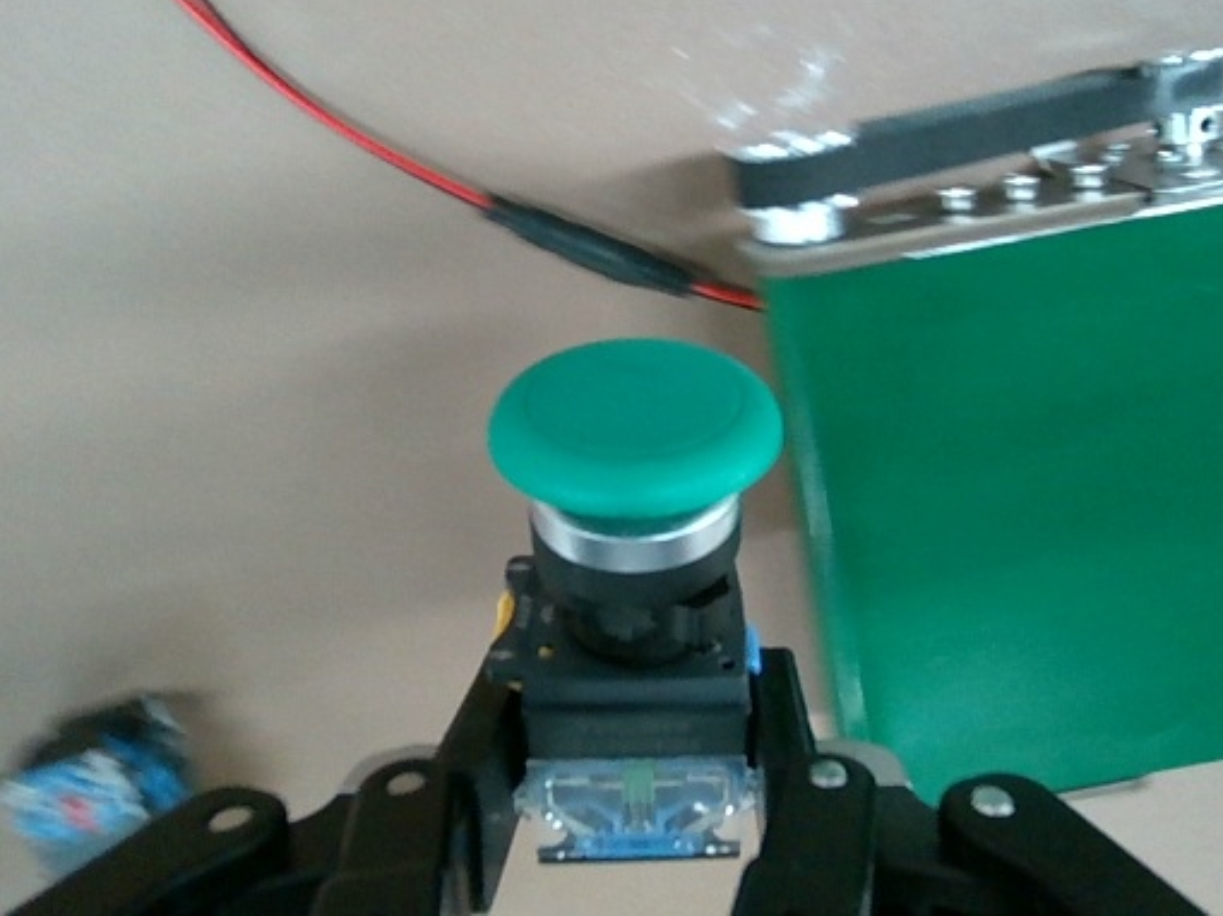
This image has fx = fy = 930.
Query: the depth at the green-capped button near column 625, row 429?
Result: around 12.4cm
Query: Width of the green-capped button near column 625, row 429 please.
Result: around 3.9cm
